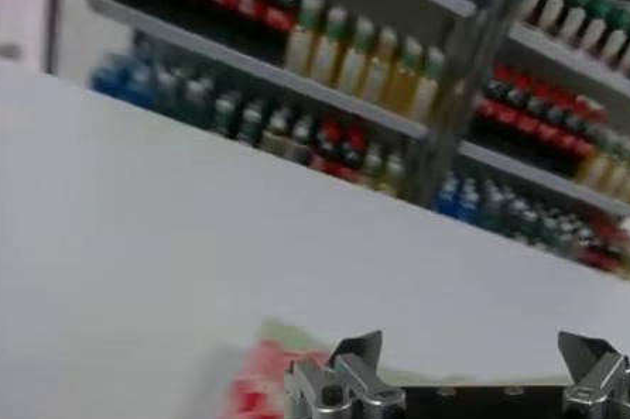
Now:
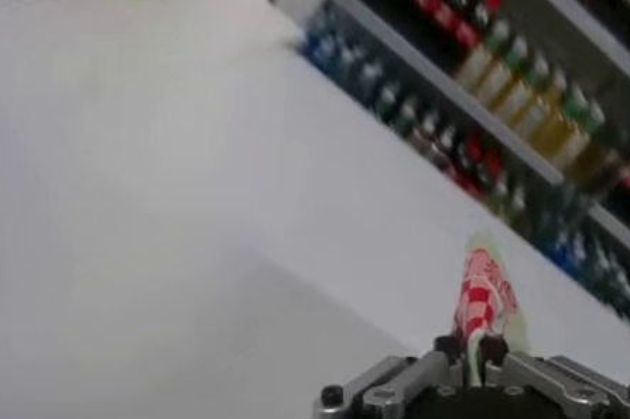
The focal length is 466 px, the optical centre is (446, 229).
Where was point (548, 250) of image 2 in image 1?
[440, 205]
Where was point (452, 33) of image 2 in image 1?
[262, 21]
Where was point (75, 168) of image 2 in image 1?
out of view
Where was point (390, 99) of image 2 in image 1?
[228, 108]
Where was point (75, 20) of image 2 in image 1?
out of view
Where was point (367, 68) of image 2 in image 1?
[193, 84]
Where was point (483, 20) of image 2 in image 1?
[289, 0]
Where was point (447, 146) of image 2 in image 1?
[302, 136]
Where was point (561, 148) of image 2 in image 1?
[413, 101]
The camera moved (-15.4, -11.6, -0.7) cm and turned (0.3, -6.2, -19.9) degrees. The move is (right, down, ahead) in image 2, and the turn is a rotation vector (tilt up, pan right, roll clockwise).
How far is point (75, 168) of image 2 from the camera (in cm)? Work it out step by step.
Match in image 1: out of view, so can't triangulate
Depth ≈ 25.9 cm
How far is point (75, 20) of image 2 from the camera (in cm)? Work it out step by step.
Match in image 1: out of view, so can't triangulate
Depth ≈ 33.7 cm
